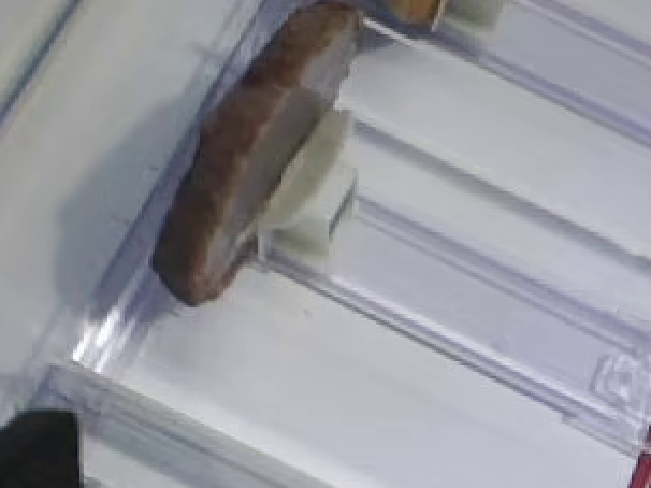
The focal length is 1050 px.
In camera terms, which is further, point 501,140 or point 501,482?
point 501,140

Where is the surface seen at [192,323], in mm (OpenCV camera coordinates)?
(-41, 25, 327)

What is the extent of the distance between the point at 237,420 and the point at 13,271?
0.083m

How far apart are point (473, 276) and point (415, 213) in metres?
0.028

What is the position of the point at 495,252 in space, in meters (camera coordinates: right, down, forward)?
(0.055, 0.003, 0.339)

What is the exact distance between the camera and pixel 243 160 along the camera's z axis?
0.785 ft

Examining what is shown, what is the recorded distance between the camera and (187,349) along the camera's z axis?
0.325 meters

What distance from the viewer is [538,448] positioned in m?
0.322

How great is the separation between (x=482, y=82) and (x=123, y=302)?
0.140 meters

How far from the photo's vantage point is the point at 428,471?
0.318 meters

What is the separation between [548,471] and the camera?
1.048 feet

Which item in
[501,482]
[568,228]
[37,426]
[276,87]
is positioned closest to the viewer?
[37,426]

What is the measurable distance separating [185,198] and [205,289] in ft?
0.118

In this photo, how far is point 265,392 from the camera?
32.2 centimetres

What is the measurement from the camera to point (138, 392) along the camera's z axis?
320mm

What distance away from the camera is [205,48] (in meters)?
0.354

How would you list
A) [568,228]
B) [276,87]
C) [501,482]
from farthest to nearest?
[568,228], [501,482], [276,87]

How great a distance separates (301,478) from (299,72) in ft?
0.428

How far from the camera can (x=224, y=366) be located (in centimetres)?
32.4

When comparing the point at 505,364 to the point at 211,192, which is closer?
the point at 211,192

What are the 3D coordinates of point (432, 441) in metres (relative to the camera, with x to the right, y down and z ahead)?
(0.033, 0.061, 0.321)

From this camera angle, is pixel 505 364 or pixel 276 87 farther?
pixel 505 364

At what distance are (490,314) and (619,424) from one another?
0.053 m
